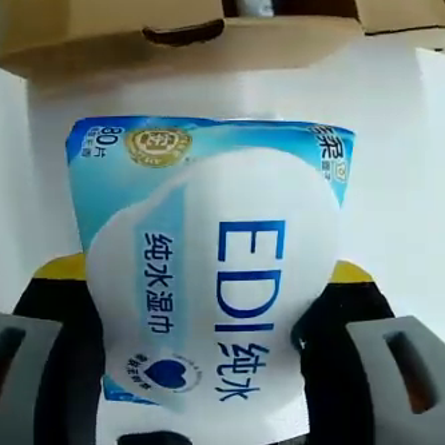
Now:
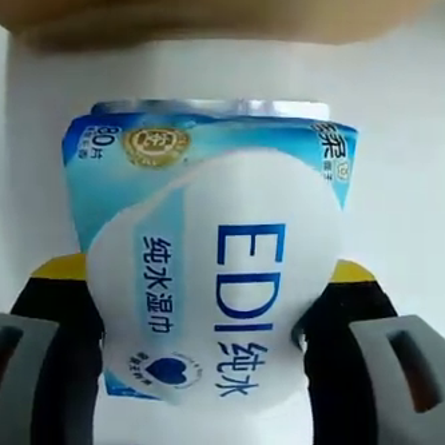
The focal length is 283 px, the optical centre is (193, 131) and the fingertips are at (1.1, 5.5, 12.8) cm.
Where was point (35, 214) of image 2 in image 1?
[51, 222]
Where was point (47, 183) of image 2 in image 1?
[63, 195]
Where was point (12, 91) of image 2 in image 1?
[33, 123]
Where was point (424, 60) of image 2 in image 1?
[377, 70]
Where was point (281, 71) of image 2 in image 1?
[251, 92]
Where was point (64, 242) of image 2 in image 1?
[75, 243]
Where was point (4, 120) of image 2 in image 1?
[29, 148]
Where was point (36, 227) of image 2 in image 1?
[52, 233]
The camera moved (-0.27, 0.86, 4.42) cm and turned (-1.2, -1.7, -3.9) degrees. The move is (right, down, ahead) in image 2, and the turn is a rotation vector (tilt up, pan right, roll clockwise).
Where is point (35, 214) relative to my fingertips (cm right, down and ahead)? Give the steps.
Match in image 1: (51, 222)
Lens distortion: too large to triangulate
Depth ≈ 13.7 cm
Right of the camera ≈ -9.0 cm
Down from the camera ≈ 4.7 cm
Offset = (right, down, depth) − fingertips = (-9.0, 4.7, 13.7) − (1.1, 5.5, 12.8) = (-10.1, -0.8, 0.9) cm
Between the fingers? no
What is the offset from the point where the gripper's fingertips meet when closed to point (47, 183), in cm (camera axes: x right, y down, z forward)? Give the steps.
Match in image 1: (63, 195)
Lens distortion: too large to triangulate
Depth ≈ 13.7 cm
Right of the camera ≈ -7.9 cm
Down from the camera ≈ 2.9 cm
Offset = (right, down, depth) − fingertips = (-7.9, 2.9, 13.7) − (1.1, 5.5, 12.8) = (-9.0, -2.6, 0.9) cm
Between the fingers? no
